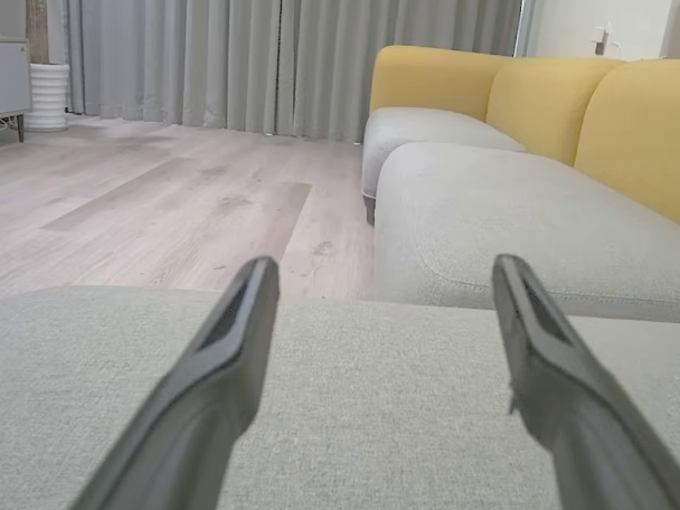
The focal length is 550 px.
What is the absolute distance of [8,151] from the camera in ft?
8.21

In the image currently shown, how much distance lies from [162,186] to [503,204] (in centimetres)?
162.2

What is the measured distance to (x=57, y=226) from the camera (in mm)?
1663

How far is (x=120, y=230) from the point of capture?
1687mm

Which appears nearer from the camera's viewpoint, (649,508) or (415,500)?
(649,508)

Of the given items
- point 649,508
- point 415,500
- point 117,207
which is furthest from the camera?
point 117,207

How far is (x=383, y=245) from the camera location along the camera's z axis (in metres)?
1.06

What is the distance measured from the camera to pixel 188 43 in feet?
11.51

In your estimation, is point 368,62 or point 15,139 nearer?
point 15,139

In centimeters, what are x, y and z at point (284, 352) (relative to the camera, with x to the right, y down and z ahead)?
(-3.9, 6.9, 39.7)

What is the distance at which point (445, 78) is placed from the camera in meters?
2.73

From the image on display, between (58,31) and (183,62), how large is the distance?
2.608ft

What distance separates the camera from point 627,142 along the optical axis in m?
1.32

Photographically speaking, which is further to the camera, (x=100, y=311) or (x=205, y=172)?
(x=205, y=172)

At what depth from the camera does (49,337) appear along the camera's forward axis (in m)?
0.41

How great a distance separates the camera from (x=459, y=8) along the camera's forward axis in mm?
3375

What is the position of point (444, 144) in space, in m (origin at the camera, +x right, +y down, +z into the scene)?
(0.308, -0.327, 1.585)

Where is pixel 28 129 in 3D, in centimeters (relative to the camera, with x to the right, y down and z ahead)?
(-165.3, -67.3, 297.5)

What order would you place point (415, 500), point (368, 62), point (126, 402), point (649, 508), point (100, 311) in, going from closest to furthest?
point (649, 508), point (415, 500), point (126, 402), point (100, 311), point (368, 62)

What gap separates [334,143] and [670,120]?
2518 mm

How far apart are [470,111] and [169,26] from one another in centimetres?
203.0

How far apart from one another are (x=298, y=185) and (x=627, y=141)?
140.4 cm

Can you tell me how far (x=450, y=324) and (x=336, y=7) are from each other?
336.2 cm
